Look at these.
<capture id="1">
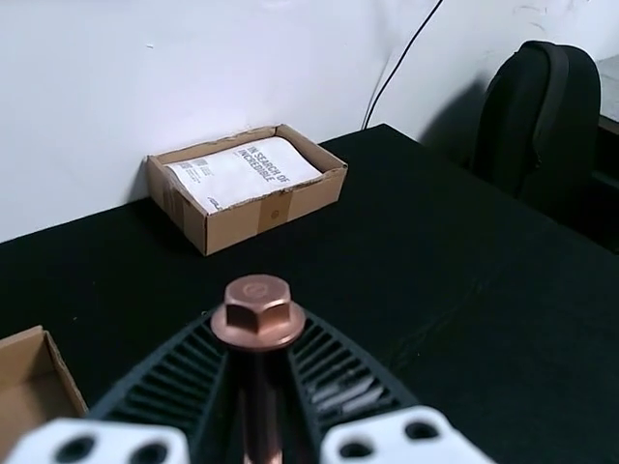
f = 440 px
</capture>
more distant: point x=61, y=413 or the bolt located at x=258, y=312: point x=61, y=413
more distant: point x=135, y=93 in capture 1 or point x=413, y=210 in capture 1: point x=413, y=210 in capture 1
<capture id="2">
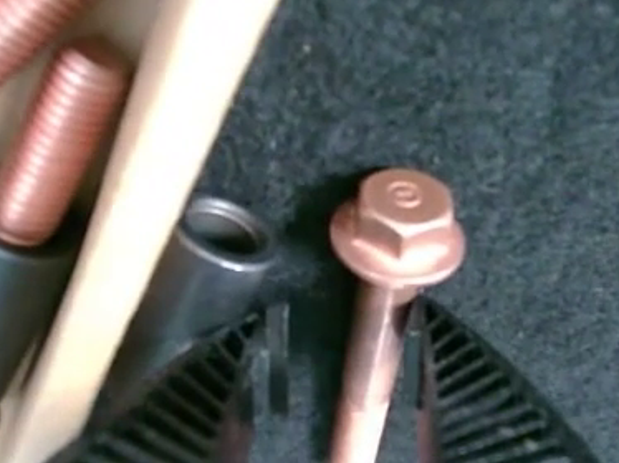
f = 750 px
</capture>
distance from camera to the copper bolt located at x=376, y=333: 0.140 m
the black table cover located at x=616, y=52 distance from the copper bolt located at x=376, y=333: 0.064 m
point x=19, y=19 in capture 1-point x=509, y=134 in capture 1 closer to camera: point x=19, y=19 in capture 1
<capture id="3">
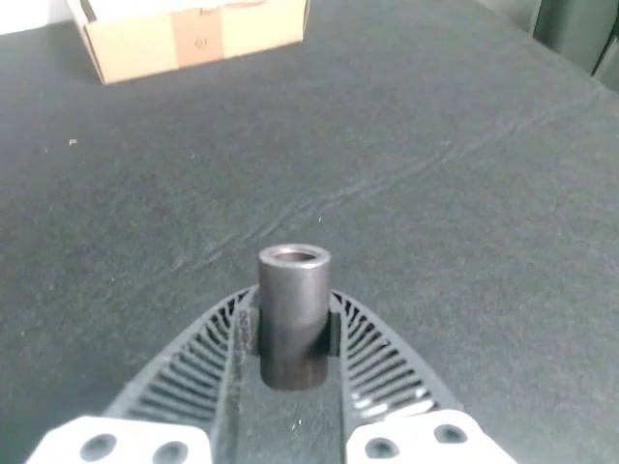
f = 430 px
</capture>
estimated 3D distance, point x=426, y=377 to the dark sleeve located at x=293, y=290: 0.040 m
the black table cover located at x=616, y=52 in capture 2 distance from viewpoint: 0.117 m
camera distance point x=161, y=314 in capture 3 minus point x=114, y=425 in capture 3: 0.169 m
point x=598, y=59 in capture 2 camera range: 0.118 m
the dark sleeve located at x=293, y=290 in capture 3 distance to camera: 0.115 m
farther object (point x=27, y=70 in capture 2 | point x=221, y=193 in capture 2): point x=221, y=193 in capture 2
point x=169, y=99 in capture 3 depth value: 0.357 m
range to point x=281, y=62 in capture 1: 0.551 m
